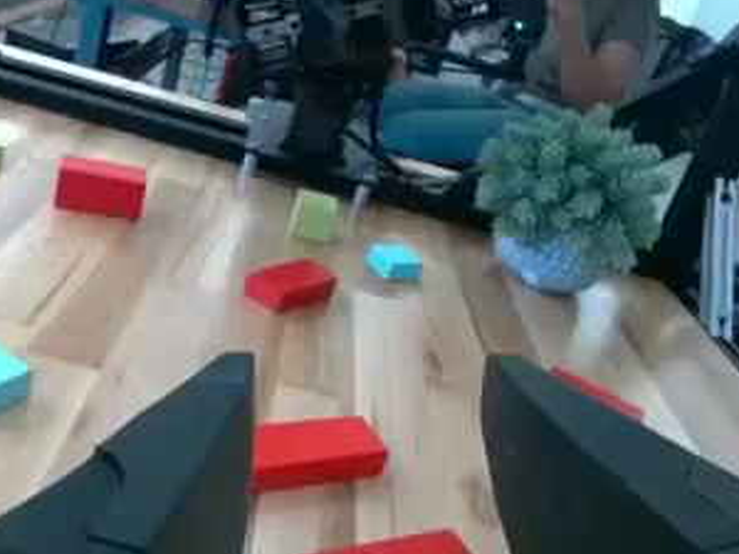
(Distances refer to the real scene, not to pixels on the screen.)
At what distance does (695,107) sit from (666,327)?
0.205 meters

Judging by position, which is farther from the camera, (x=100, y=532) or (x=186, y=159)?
(x=186, y=159)

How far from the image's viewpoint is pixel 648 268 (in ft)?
2.599

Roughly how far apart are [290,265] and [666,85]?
15.99 inches

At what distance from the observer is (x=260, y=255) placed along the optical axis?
0.568 meters

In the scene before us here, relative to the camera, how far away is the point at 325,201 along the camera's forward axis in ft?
2.085

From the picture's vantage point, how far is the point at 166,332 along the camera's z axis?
0.440 m

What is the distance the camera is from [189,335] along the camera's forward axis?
44.5 centimetres

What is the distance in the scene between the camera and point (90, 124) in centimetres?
70.9

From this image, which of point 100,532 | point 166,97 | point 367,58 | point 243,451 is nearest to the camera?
point 100,532

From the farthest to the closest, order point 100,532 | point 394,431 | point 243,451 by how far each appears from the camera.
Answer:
point 394,431, point 243,451, point 100,532

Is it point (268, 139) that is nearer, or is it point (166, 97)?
point (268, 139)

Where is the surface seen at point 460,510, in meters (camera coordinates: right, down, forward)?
(0.042, 0.109, 0.381)

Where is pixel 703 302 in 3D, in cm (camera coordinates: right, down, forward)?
(29.5, 2.2, 73.5)

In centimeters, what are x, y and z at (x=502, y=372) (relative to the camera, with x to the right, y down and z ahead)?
(1.6, 1.2, 10.2)

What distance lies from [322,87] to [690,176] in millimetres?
345

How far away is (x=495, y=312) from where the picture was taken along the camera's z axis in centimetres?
60.3

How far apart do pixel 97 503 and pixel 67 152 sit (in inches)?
24.45

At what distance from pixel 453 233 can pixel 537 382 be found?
0.647 metres

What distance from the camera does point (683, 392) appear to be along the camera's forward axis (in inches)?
22.91

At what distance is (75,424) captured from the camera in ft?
1.144

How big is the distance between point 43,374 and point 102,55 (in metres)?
1.533

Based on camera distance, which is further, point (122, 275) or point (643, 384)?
point (643, 384)
